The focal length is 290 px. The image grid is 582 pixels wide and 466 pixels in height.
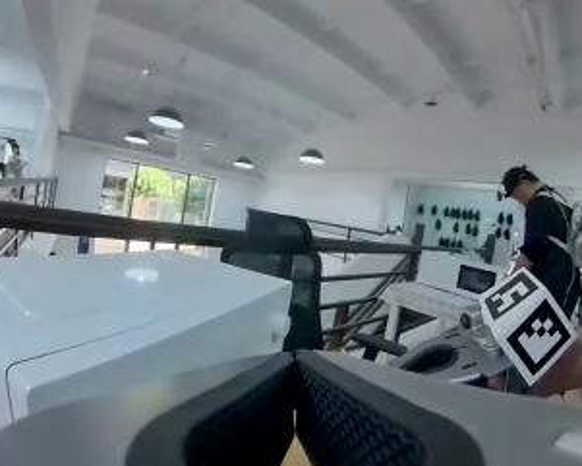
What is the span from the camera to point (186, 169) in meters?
5.420

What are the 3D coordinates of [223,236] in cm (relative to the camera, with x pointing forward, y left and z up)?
(117.2, 27.5, -1.8)

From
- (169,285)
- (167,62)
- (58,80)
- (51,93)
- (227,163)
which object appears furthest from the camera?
(227,163)

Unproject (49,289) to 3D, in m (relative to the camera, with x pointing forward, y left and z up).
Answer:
(0.279, 0.275, -0.069)

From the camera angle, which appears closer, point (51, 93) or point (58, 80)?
point (58, 80)

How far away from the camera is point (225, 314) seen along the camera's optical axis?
344 millimetres

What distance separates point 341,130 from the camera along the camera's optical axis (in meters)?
5.904

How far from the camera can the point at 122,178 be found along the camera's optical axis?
5.234 m

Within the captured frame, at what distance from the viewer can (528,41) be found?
2.292 m

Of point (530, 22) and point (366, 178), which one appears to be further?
point (366, 178)

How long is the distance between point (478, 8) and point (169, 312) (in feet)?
12.975

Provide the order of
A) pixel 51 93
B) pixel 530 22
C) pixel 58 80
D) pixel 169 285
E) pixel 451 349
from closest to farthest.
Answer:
1. pixel 451 349
2. pixel 169 285
3. pixel 530 22
4. pixel 58 80
5. pixel 51 93

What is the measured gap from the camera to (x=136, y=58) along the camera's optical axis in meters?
4.243

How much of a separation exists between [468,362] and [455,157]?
556.3cm

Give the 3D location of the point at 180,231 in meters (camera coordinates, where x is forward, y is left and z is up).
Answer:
(1.105, 0.431, 0.003)

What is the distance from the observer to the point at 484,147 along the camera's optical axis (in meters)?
4.485

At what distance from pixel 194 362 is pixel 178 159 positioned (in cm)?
569.3

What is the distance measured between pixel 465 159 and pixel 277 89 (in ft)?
12.262

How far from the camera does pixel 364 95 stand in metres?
5.191

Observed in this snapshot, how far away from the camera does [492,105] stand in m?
4.336

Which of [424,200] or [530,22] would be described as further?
[424,200]

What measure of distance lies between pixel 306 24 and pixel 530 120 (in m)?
4.087

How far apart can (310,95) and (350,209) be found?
93.70 inches
